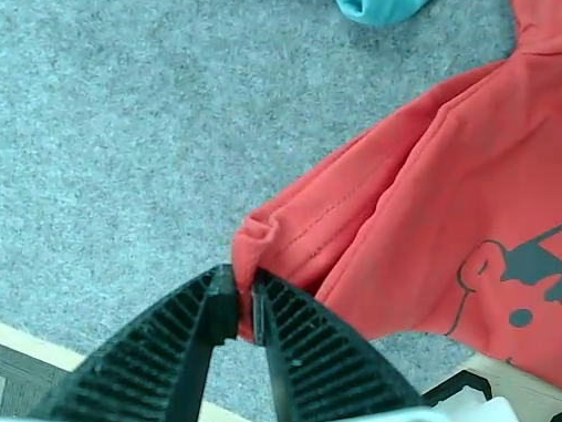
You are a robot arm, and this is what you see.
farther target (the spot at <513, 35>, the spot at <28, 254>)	The spot at <28, 254>
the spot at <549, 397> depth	25.6 cm
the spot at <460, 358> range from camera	25.6 cm
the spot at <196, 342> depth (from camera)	10.6 cm
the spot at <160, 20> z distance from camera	24.1 cm
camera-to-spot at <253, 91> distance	24.3 cm
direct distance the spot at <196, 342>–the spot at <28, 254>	21.4 cm
